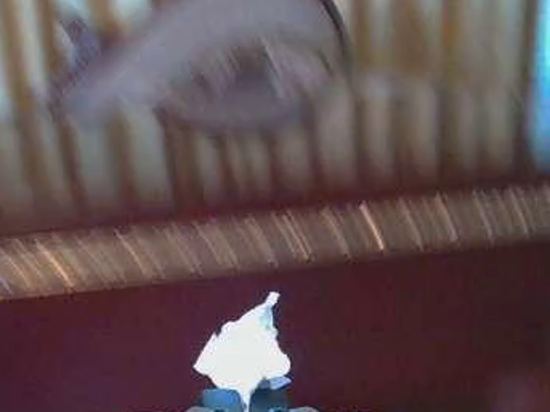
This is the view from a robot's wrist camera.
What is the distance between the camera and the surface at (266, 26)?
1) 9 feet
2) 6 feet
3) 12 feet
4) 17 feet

2

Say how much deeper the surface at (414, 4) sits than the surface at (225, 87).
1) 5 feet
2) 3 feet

2

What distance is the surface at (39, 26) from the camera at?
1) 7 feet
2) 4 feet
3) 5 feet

1

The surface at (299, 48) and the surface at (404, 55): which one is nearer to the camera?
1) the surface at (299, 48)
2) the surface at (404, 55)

1

